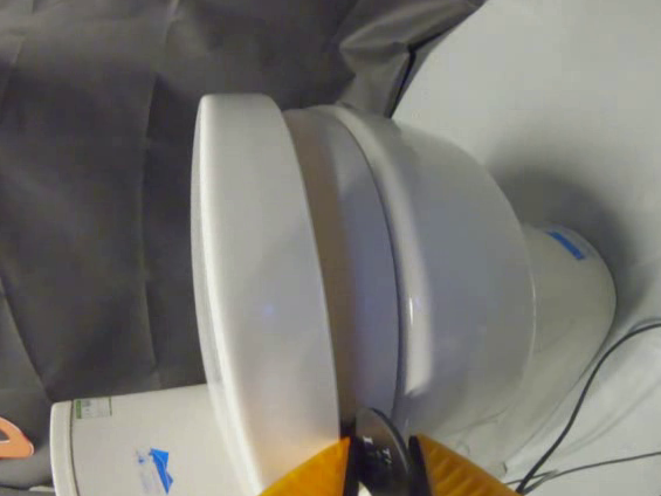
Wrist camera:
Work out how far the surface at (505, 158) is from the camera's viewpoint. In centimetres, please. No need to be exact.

50 centimeters

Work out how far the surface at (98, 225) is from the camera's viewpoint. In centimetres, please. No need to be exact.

79 centimeters

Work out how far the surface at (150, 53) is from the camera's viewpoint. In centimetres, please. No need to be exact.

65 centimeters

